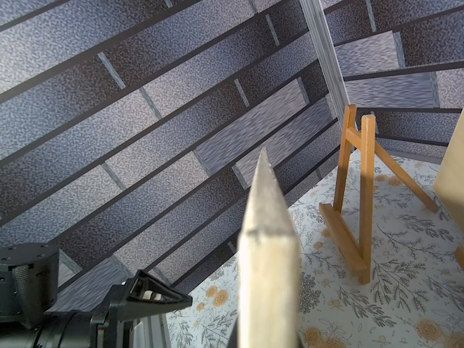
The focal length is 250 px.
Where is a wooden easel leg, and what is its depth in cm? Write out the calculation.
Position in the image: (367, 119)
Opposite edges: (363, 284), (369, 114)
Size in the image = sqrt((369 - 363)^2 + (284 - 114)^2) = 170 px
Real size: about 27.2 cm
Distance from the camera = focal length * real size / size in the image = 250 * 27.2 / 170 = 40.0 cm
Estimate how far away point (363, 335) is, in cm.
38.9
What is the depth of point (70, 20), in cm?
47.0
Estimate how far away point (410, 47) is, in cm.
56.0
